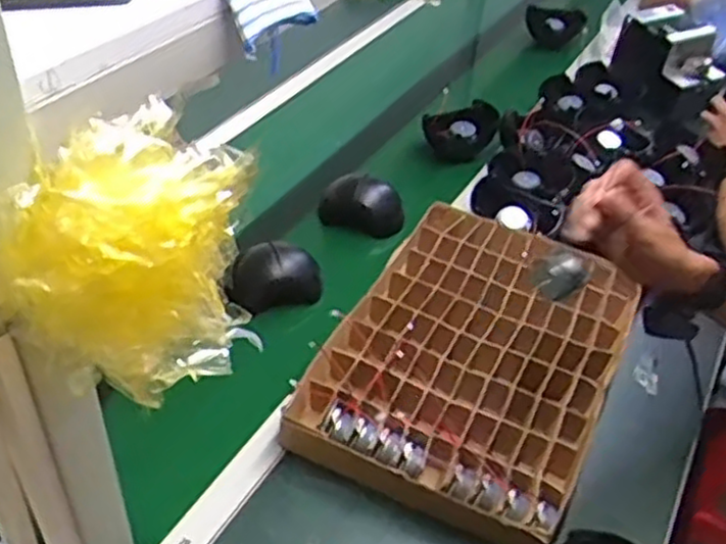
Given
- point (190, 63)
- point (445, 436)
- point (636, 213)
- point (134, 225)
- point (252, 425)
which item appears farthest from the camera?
point (252, 425)

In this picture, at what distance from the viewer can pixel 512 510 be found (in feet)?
2.51

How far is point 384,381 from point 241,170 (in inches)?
20.82

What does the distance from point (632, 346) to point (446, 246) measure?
274 millimetres

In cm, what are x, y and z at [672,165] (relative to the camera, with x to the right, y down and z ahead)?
(49.6, -17.0, 124.8)

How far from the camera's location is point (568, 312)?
1.01m

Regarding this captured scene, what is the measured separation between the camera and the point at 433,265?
40.42 inches

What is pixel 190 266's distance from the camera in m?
0.36

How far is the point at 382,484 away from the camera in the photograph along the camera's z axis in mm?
802

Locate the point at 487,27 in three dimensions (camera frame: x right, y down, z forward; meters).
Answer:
(0.355, -0.699, 2.221)

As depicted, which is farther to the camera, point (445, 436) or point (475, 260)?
point (475, 260)

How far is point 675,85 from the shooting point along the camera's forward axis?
150.9cm

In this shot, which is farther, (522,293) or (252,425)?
(252,425)

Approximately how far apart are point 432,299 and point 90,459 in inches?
21.31

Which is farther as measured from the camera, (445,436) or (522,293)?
(522,293)

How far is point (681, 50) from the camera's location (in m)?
1.47

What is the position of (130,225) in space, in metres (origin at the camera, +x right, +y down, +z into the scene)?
(-0.103, -0.021, 0.343)

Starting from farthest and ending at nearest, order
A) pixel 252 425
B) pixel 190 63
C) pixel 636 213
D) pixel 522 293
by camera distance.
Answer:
pixel 252 425, pixel 522 293, pixel 636 213, pixel 190 63

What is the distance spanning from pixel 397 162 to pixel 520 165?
26.5 cm

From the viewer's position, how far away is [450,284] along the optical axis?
101.0 cm

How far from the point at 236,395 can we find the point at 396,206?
375 mm

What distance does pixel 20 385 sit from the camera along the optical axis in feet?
1.45

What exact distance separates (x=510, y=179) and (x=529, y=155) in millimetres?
88
